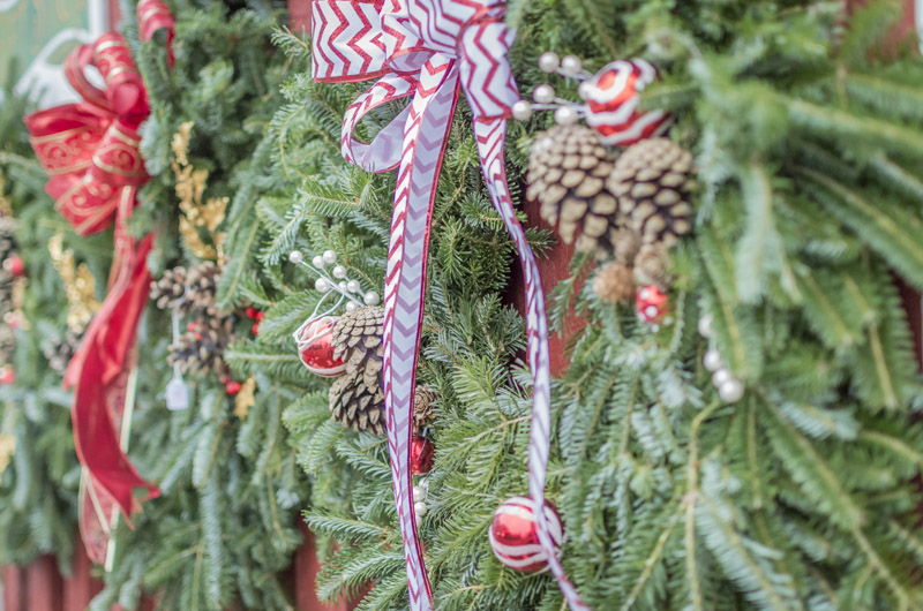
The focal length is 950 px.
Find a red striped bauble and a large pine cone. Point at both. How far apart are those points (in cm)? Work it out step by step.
Red striped bauble: at (622, 103), depth: about 50.1 cm
Large pine cone: at (575, 187), depth: about 51.9 cm
Gap in the image plane: about 4.8 cm
Depth gap = 51.9 - 50.1 = 1.8 cm
Distance = sqrt(gap in the image plane^2 + depth gap^2) = sqrt(4.8^2 + 1.8^2) = 5.1 cm
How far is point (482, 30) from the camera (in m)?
0.55
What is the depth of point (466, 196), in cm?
66.1
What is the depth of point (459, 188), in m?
0.66
